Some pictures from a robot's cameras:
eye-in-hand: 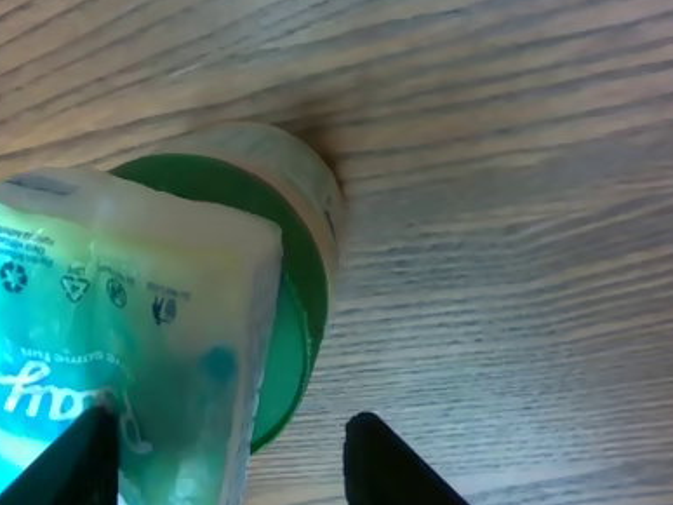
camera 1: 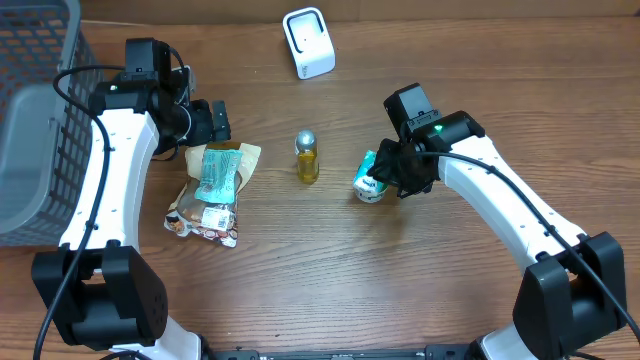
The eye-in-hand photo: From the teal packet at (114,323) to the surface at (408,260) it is 12.3 centimetres.
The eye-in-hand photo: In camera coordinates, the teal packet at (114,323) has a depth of 8.0 centimetres.
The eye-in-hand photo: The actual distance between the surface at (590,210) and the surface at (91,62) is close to 16.3 centimetres.
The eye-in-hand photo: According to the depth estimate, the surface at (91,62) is 17.5 centimetres from the camera.
